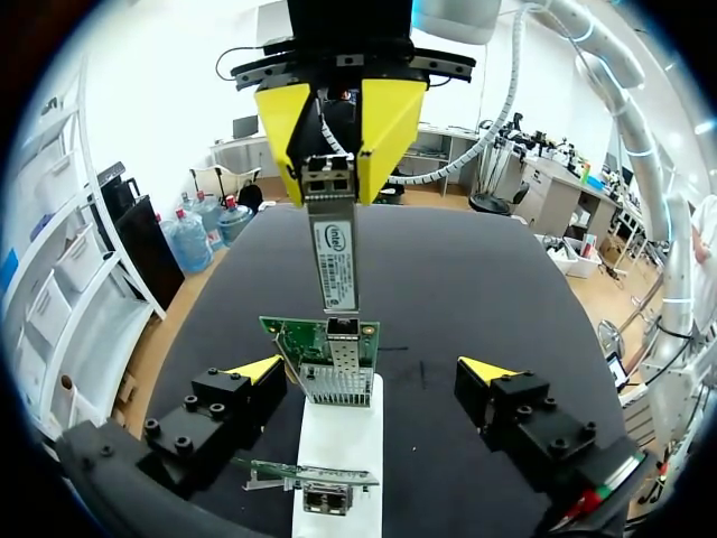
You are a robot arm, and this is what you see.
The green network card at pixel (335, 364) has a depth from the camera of 13 centimeters.
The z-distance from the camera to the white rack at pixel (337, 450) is 18 centimeters.
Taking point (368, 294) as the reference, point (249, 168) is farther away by 239 centimeters.
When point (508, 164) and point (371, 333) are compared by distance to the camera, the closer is point (371, 333).
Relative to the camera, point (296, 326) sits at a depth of 12 centimeters.
